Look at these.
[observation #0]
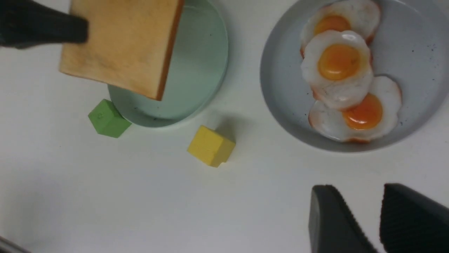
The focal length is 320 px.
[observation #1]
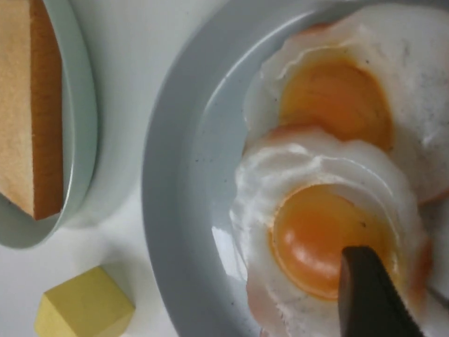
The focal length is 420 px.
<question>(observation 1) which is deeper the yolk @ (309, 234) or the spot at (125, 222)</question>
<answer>the spot at (125, 222)</answer>
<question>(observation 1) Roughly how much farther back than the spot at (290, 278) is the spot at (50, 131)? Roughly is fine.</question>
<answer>87 millimetres</answer>
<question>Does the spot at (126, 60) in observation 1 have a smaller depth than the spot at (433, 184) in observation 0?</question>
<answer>yes</answer>
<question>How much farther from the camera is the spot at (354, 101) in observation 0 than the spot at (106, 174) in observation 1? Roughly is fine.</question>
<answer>83 millimetres</answer>
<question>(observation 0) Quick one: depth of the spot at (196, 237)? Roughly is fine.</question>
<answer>375 millimetres</answer>
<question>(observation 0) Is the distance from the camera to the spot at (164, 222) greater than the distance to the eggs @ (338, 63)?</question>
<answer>yes</answer>
